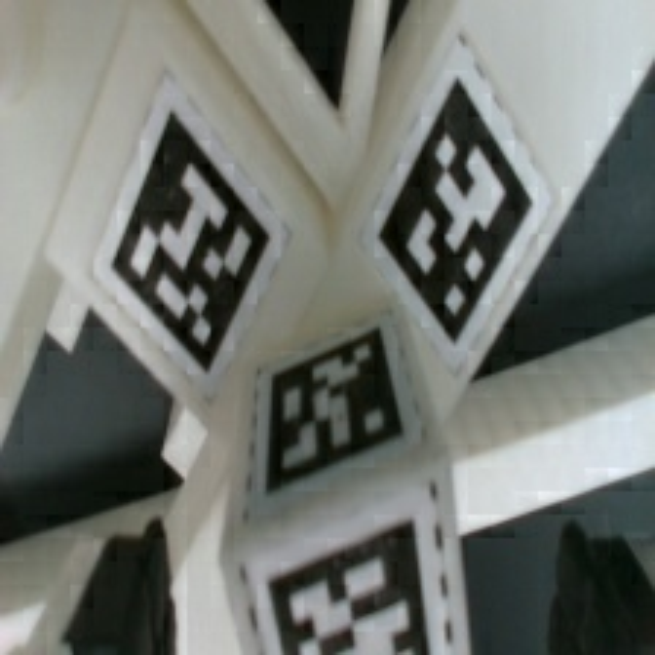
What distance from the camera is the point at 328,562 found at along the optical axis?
63mm

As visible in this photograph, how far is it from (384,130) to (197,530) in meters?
0.063

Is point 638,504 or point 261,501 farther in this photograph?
point 638,504

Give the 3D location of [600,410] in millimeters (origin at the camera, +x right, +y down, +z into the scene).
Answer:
(106, 20, 183)

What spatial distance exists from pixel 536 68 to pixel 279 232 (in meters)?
0.047

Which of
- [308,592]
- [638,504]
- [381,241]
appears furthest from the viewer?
[638,504]

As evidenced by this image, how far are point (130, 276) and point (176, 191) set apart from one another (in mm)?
13

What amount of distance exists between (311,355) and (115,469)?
149 millimetres

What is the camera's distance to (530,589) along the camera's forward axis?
23.9 centimetres

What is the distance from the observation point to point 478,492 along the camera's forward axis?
18.8cm

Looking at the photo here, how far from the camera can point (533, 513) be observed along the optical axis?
227 millimetres

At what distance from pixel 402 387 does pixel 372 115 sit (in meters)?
0.032

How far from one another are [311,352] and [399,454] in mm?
27

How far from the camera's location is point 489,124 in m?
0.082

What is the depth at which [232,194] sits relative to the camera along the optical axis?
0.268 feet

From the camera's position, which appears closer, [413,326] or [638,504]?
[413,326]

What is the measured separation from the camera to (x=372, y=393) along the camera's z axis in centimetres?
7.4

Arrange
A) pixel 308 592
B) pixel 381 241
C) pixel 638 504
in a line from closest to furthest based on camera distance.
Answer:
1. pixel 308 592
2. pixel 381 241
3. pixel 638 504

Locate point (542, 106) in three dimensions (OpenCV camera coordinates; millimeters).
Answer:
(37, -21, 81)

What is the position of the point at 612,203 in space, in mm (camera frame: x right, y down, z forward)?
(115, -27, 190)

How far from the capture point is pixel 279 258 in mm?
85

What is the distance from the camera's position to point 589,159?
0.273 feet

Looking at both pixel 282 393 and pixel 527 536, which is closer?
pixel 282 393
